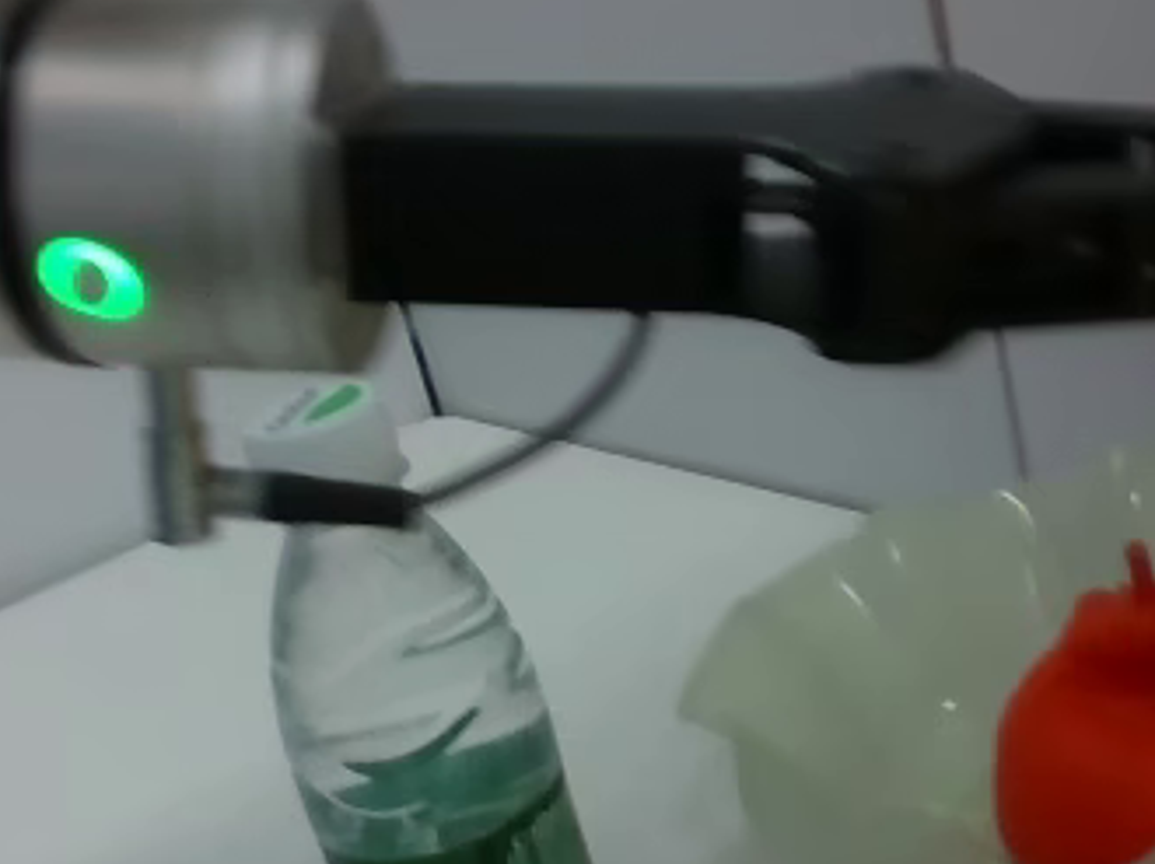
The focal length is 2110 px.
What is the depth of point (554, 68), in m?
0.81
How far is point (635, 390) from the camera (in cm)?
88.0
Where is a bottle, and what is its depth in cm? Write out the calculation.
Location: (418, 729)
Opposite edges: (326, 860), (565, 780)
Size in the image = sqrt((565 - 326)^2 + (860 - 780)^2) = 252 px
Actual size: about 5.7 cm
Depth = focal length * actual size / size in the image = 2110 * 5.7 / 252 = 47.7 cm
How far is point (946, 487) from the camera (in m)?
0.74
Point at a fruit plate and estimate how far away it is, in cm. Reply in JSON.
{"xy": [852, 683], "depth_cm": 59.8}
